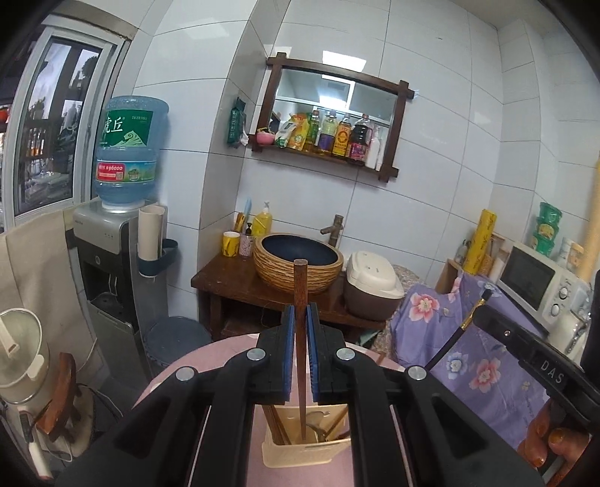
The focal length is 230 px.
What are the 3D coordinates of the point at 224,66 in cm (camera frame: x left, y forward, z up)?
(28.5, 61.7, 69.0)

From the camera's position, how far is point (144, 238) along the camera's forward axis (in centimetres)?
62.6

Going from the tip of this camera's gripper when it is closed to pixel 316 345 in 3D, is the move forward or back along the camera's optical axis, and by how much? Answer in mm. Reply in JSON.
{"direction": "back", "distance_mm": 44}

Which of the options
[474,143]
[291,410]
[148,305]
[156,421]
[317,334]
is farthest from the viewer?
[474,143]

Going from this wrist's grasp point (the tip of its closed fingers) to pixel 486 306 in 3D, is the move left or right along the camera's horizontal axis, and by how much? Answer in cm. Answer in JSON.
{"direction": "right", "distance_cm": 15.0}

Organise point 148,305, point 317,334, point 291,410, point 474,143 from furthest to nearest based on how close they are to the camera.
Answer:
point 474,143, point 148,305, point 291,410, point 317,334

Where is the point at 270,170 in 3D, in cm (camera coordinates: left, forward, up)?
(15.9, 113.9, 42.0)

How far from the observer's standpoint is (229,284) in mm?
876

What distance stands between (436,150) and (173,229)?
1370 millimetres

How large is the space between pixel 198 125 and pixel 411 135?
3.367 feet

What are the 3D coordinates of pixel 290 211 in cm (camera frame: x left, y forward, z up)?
(5.2, 120.2, 21.0)

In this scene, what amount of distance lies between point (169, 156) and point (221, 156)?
0.221 meters

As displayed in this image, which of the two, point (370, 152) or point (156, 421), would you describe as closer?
point (156, 421)

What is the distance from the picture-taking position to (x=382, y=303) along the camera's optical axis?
78.1cm

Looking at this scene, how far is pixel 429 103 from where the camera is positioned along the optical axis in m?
0.929

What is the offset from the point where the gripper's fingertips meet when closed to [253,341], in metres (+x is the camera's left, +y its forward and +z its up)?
(0.135, 0.485, -0.224)

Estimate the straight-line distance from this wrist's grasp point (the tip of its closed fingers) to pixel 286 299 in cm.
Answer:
75.5

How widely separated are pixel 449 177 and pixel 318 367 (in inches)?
54.26

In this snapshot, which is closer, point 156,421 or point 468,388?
point 156,421

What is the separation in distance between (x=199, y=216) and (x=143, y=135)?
0.387m

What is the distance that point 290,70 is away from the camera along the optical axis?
0.945 meters

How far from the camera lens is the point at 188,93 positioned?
655mm

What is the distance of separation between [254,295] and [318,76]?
3.689 feet

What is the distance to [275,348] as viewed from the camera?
8.4 centimetres

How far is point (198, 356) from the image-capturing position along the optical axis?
50.7cm

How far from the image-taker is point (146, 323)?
792 mm

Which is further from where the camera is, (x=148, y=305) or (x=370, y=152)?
(x=370, y=152)
